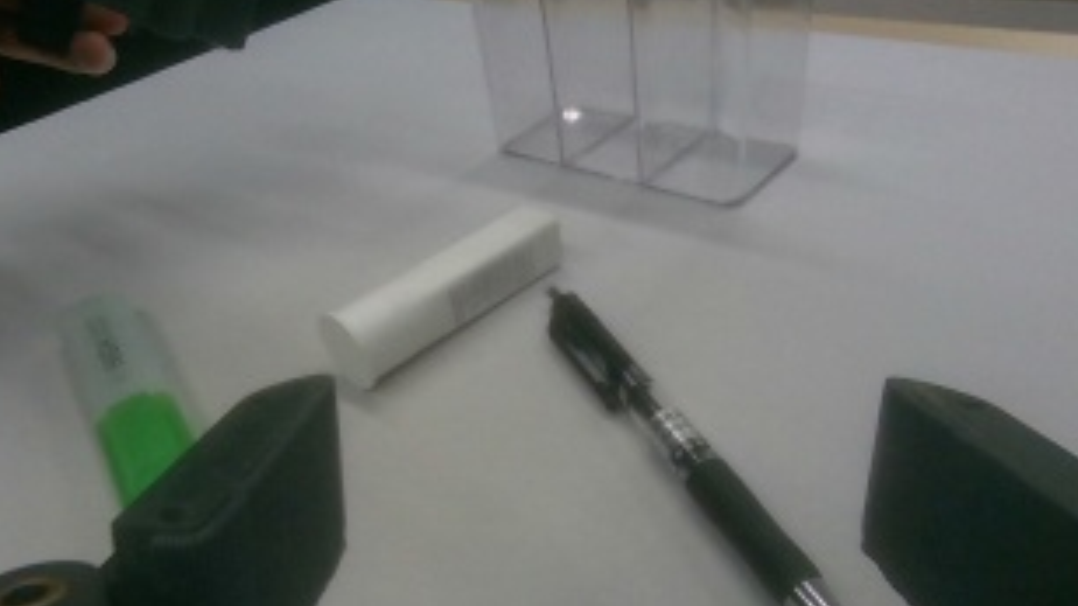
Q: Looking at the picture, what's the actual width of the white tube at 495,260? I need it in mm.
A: 23mm
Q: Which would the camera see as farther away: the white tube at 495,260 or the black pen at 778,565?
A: the white tube
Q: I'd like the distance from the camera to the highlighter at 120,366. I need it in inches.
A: 9.6in
